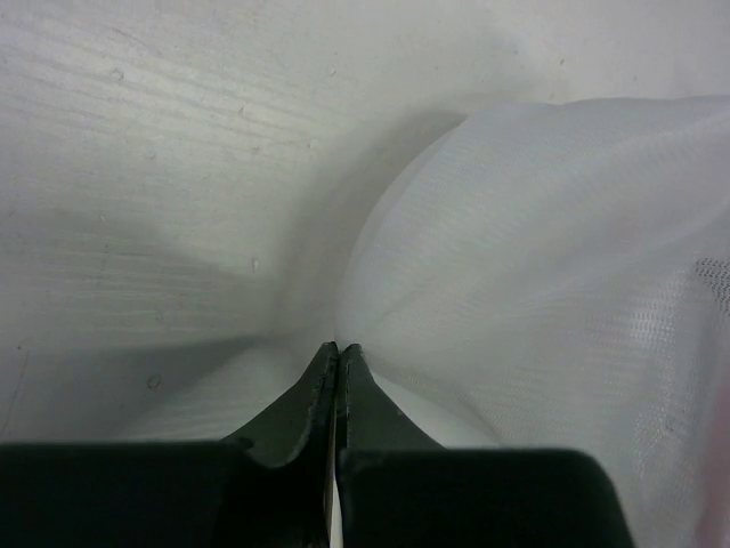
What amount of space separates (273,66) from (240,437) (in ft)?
0.36

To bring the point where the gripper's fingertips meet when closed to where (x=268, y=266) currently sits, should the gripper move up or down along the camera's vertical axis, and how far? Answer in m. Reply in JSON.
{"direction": "up", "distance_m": 0.028}

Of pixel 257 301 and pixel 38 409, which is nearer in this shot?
pixel 38 409

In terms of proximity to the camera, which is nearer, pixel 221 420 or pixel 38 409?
pixel 38 409

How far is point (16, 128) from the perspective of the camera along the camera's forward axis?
0.329 feet

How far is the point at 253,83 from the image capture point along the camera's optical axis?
0.13m

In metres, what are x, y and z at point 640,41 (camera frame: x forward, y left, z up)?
(0.293, -0.179, 0.157)

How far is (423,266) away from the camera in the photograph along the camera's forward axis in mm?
167

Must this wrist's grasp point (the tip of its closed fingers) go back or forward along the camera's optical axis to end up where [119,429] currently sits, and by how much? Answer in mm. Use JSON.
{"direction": "back", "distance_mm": 18}

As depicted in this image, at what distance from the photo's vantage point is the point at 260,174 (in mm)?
141

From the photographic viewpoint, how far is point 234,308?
0.15 metres

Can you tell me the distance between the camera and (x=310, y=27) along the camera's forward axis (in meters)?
0.14

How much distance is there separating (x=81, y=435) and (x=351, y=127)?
12.8 cm

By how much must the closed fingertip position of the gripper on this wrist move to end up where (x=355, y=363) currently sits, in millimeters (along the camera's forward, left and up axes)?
(-25, -3, 1)

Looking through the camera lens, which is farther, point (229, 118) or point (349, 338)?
point (349, 338)

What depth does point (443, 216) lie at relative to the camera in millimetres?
169

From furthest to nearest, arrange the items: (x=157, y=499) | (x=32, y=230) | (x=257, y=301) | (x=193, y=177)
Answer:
(x=257, y=301) > (x=193, y=177) > (x=32, y=230) > (x=157, y=499)

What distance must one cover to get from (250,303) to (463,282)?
0.08 metres

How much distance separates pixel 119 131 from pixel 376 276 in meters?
0.09

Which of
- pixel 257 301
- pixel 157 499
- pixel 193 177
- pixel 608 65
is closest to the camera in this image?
pixel 157 499

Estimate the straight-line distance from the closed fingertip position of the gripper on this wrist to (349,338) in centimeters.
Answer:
1.1

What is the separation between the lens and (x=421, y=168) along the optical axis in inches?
6.95

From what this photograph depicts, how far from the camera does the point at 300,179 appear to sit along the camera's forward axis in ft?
0.49

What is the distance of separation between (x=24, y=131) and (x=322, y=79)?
0.09 m

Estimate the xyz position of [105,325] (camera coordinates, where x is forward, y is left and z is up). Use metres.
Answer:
(0.121, 0.074, -0.013)

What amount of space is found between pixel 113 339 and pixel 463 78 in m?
0.17

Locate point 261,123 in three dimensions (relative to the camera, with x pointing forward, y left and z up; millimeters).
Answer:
(138, 34, 48)
